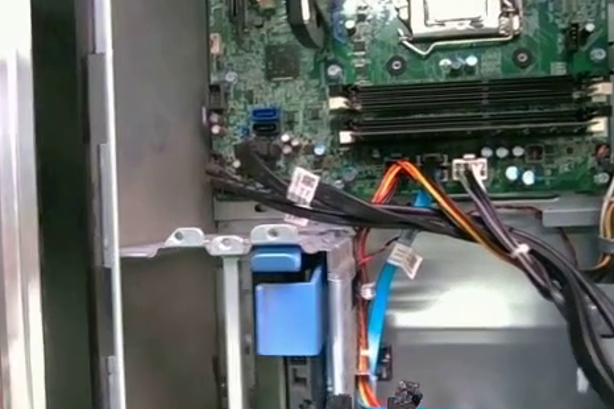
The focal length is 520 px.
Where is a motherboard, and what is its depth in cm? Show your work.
Pixel: (424, 28)
Edges: (209, 44), (608, 41)
Size in pixels = sqrt((608 - 209)**2 + (44 - 41)**2) = 399 px
Real size ~ 24.1 cm
Depth = focal length * real size / size in pixels = 520 * 24.1 / 399 = 31.4 cm
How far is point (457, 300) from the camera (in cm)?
33.4
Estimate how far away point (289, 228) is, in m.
0.186
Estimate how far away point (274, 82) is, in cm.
32.9
